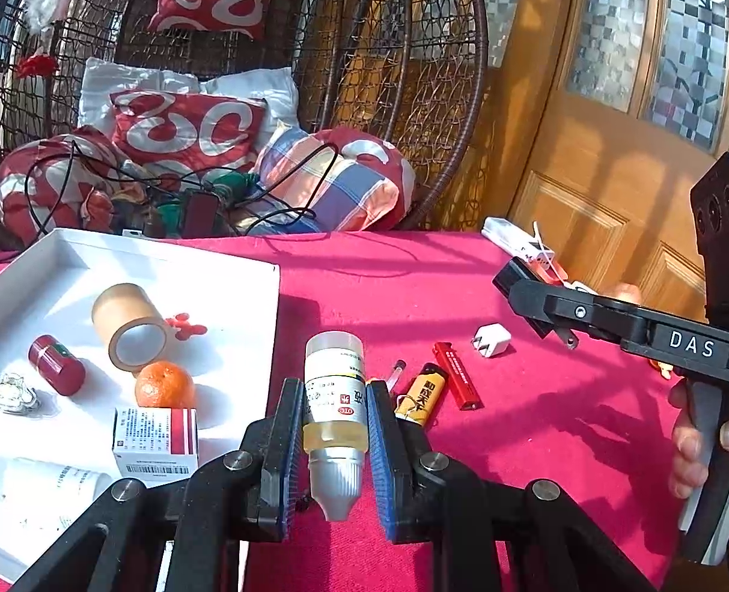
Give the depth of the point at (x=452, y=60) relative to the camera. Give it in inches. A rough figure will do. 26 in
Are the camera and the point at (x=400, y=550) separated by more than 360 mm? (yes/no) No
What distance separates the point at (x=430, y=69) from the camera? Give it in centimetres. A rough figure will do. 70 cm
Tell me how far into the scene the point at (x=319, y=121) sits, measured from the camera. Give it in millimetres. 877 mm
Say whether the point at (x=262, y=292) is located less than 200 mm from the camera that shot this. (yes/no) No
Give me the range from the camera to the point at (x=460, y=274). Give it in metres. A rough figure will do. 0.53 m
